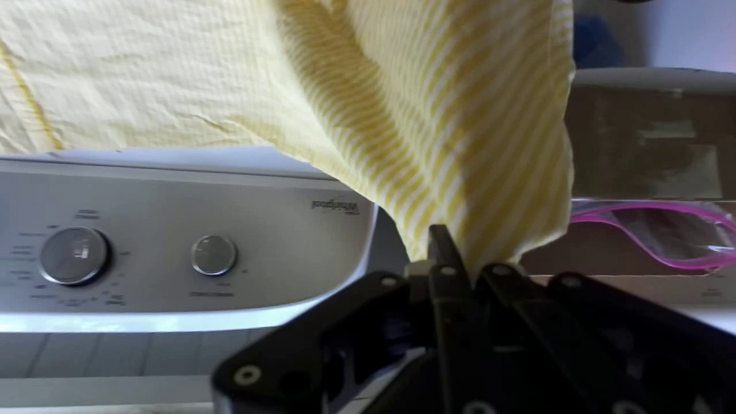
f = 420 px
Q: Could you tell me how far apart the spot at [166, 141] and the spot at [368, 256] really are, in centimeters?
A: 29.1 cm
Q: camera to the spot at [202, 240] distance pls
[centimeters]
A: 52.3 cm
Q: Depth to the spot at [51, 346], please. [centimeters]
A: 50.4 cm
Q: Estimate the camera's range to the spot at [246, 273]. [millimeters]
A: 520 mm
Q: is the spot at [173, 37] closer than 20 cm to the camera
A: no
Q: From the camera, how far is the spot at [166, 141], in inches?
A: 20.4 in
